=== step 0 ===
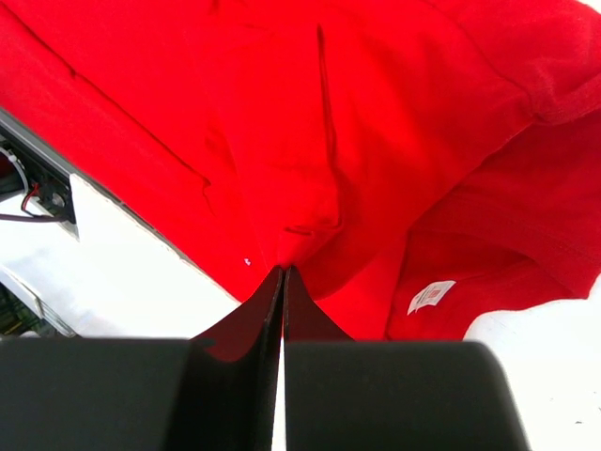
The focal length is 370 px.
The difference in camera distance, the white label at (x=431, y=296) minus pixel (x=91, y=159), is -14 centimeters.
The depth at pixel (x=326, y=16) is 18 centimeters.
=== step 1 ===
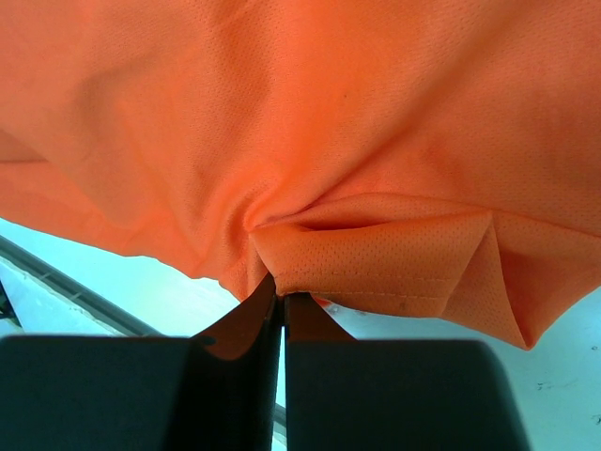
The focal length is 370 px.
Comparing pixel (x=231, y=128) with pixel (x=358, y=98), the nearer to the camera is pixel (x=358, y=98).
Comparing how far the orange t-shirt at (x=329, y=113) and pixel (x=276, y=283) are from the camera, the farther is the orange t-shirt at (x=329, y=113).
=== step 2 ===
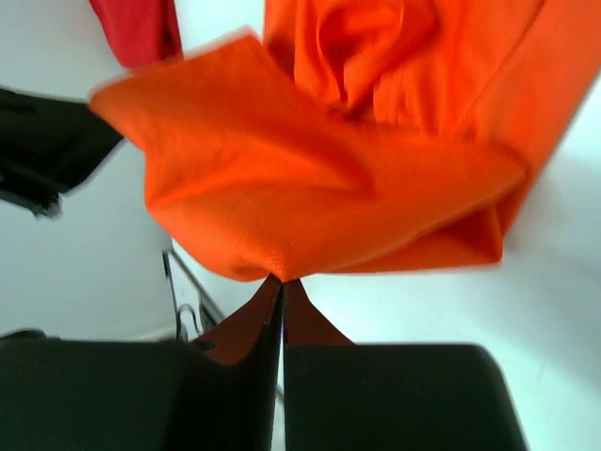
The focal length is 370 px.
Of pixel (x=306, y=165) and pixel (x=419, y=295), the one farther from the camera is pixel (x=419, y=295).
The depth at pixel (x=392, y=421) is 3 centimeters.
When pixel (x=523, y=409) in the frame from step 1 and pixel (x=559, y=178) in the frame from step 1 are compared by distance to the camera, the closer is pixel (x=559, y=178) in the frame from step 1.
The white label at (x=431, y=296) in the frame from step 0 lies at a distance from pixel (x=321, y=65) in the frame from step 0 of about 16 centimeters.
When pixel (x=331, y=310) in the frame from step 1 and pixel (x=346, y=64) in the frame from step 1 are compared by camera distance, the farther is pixel (x=331, y=310) in the frame from step 1.
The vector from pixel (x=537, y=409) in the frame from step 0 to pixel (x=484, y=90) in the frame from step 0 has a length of 23 centimeters.
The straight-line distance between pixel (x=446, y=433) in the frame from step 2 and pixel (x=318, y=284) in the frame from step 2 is 38 centimeters.
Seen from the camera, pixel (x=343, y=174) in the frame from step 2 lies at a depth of 20 centimeters.
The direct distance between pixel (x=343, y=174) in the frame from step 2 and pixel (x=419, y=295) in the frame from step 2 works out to 14 centimeters.
